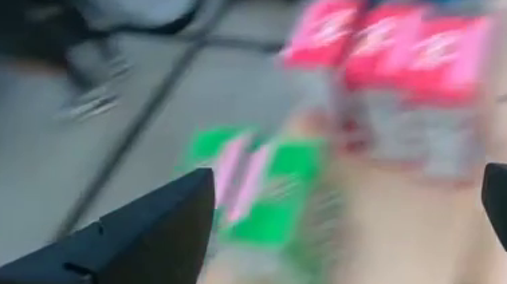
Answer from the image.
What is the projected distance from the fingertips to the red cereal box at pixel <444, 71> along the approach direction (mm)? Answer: Still 175 millimetres.
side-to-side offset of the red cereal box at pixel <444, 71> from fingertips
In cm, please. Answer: Best guess: 7.7 centimetres right.
